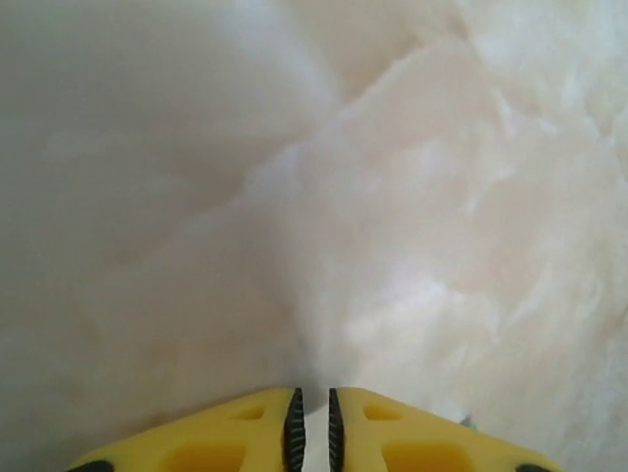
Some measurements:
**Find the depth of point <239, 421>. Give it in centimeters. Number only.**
7.5

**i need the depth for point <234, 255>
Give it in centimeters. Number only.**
8.0

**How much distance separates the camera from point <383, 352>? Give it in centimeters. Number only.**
10.6

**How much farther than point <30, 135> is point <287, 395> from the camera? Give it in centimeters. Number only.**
2.6

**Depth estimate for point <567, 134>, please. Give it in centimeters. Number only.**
12.7

